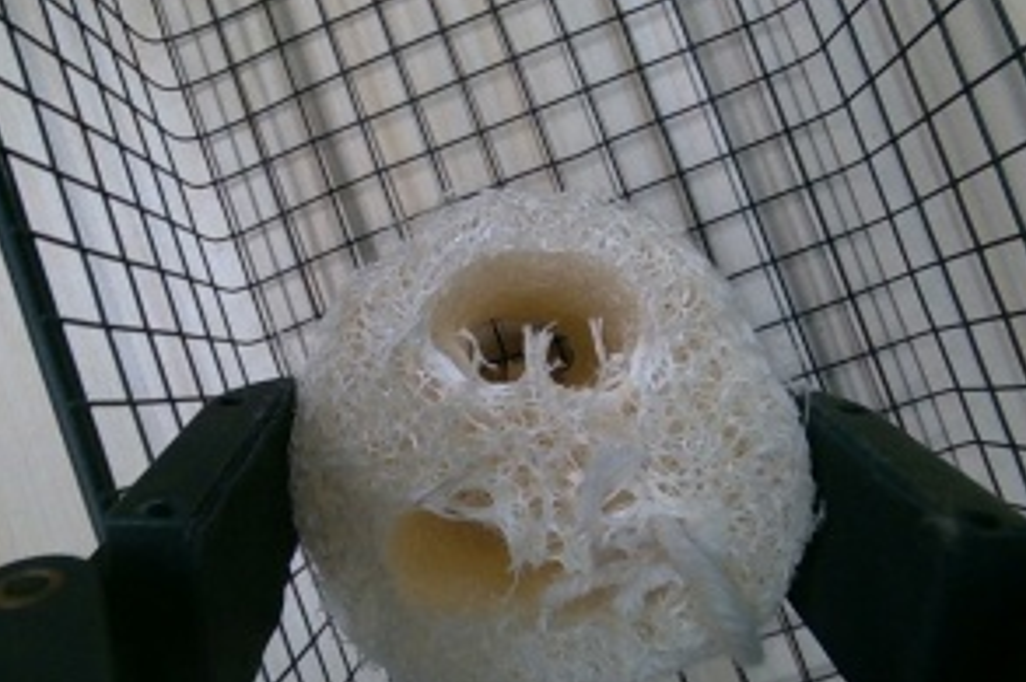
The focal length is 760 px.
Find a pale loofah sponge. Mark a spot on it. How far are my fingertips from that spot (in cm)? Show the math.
Where the fingertips would meet: pixel (514, 418), depth ≈ 11.2 cm
Pale loofah sponge: pixel (555, 519), depth ≈ 7.8 cm
Ahead = object depth − fingertip depth = 7.8 − 11.2 = -3.4 cm
Right of the fingertips ≈ 0.1 cm
Down from the fingertips ≈ 0.8 cm
Straight-line distance = √(ahead² + right² + down²) = √((-3.4)² + 0.1² + 0.8²) = 3.5 cm
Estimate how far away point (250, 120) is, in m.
0.185
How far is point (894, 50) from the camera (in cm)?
16.9
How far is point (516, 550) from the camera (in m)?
0.077
